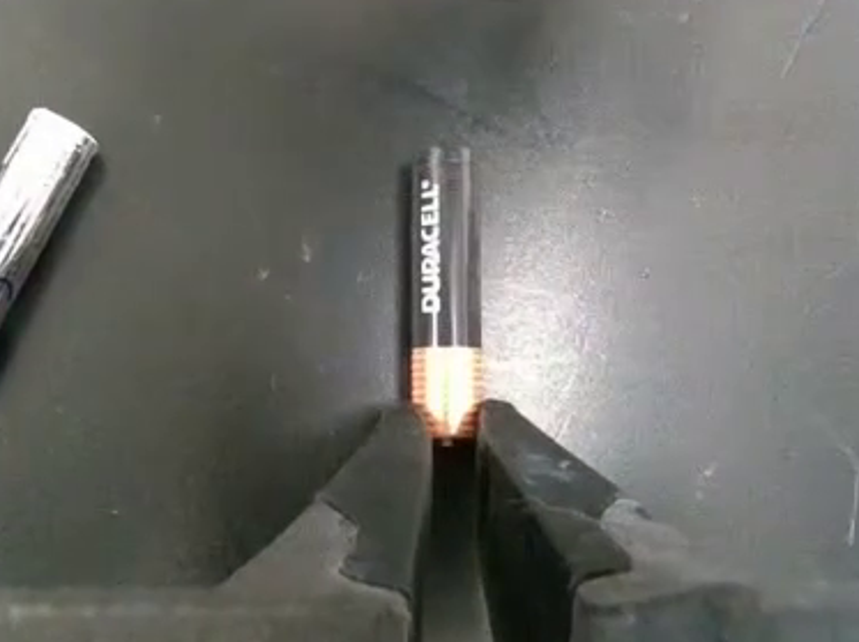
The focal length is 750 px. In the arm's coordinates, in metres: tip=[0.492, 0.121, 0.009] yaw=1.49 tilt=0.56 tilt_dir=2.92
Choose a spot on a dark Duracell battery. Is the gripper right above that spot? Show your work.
Dark Duracell battery: at (445, 367)
Where the gripper would land: (427, 441)
Error right in the picture ≈ 0.001 m
Error up in the picture ≈ 0.011 m
Picture right, in the arm's axes = (cos(yaw), sin(yaw)) = (cos(1.49), sin(1.49)) = (0.081, 0.997)
Picture up, in the arm's axes = (-sin(yaw), cos(yaw)) = (-0.997, 0.081)
Move = error right · picture right + error up · picture up = 0.001 · (0.081, 0.997) + 0.011 · (-0.997, 0.081) = (-0.011, 0.002) m
New position = tip + move = (0.492, 0.121) + (-0.011, 0.002) = (0.481, 0.123) m
Length of the move = √((-0.011)² + 0.002²) = 0.011 m
Lined up (within 0.02 m)? 0.011 < 0.02, so yes
